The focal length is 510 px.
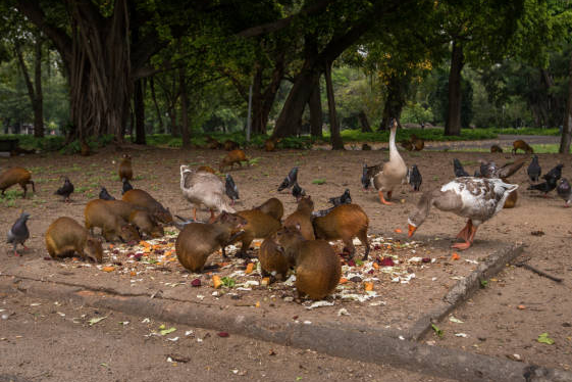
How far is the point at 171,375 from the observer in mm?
3598

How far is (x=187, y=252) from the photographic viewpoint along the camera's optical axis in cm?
542

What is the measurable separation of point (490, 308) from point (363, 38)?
1928cm

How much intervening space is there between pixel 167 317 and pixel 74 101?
58.8ft

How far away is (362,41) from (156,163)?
11.9 m

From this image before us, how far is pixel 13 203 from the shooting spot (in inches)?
387

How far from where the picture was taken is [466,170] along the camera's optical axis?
13.8 meters

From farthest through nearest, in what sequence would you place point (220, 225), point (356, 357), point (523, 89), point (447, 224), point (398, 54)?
point (523, 89) → point (398, 54) → point (447, 224) → point (220, 225) → point (356, 357)

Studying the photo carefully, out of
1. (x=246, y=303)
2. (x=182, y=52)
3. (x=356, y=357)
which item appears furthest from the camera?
(x=182, y=52)

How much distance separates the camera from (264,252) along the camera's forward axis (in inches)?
199

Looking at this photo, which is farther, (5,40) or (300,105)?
(5,40)

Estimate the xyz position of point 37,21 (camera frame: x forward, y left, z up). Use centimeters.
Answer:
(1982, 980, 665)

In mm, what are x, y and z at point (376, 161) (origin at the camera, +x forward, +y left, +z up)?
(15171, -2705, 867)

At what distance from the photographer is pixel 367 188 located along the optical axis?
36.6 ft

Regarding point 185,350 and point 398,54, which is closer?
point 185,350

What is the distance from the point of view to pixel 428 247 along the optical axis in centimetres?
654

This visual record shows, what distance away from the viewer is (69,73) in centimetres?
2038

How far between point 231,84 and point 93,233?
33383 mm

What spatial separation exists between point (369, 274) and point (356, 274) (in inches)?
5.6

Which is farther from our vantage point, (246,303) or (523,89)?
(523,89)

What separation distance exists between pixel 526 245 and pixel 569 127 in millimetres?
11492

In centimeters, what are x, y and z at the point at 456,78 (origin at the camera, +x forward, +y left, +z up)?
(3325, -1112, 736)

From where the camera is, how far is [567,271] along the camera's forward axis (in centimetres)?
575
